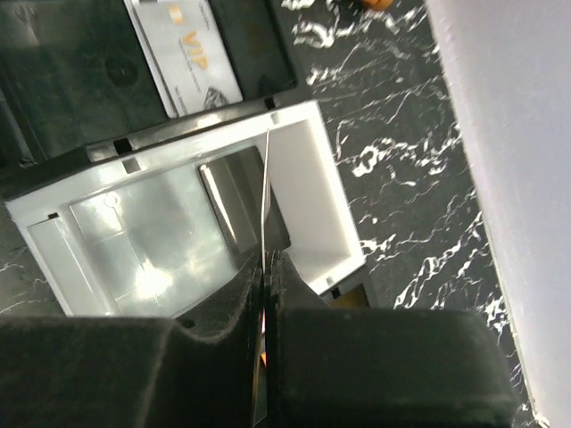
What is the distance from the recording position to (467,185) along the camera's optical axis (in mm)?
467

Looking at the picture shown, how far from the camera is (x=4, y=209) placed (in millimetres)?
205

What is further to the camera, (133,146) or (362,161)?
(362,161)

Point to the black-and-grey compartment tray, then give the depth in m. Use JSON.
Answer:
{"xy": [313, 170], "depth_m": 0.239}

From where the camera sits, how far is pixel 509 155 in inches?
17.71

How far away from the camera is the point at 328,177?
23.6 centimetres

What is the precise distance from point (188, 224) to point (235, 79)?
117 millimetres

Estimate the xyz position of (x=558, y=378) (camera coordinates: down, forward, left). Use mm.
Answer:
(251, 541, -423)

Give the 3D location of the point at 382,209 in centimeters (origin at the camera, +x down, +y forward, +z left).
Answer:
(-0.9, 37.8, -10.3)

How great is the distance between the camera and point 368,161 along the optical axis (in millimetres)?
366

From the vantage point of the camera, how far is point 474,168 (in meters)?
0.475

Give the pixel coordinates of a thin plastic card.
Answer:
[264, 205]

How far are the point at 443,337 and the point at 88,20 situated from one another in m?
0.275

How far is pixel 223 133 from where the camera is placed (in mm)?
194

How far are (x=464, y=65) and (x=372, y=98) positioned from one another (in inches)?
6.63

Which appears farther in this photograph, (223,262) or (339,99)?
(339,99)

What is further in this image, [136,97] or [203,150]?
[136,97]

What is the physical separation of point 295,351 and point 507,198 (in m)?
0.530

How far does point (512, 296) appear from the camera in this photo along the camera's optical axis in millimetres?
528
